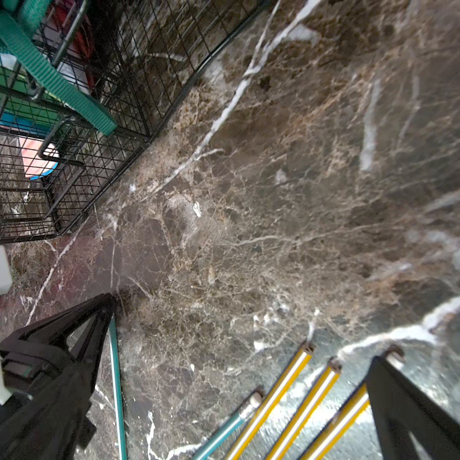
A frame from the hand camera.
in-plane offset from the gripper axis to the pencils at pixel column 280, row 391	right by 3.8 centimetres; down by 7.4 centimetres
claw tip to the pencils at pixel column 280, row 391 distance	9.5 centimetres
